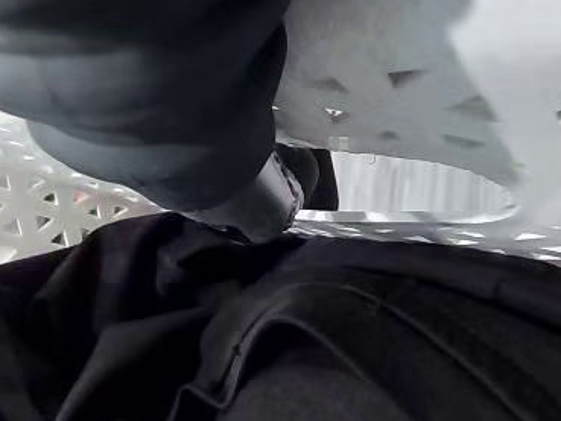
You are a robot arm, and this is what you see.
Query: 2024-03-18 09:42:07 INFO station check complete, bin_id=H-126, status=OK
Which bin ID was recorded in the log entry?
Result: H-126
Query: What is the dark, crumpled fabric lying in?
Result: A white plastic basket
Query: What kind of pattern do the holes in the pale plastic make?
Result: The plastic is dotted with small, roughly triangular cut-out holes.
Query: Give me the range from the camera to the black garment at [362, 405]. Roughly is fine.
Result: 98 mm
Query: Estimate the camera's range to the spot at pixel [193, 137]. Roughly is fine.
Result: 67 mm
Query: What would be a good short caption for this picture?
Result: Gripper reaching into a laundry basket
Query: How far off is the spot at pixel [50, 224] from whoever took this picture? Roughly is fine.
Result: 200 mm
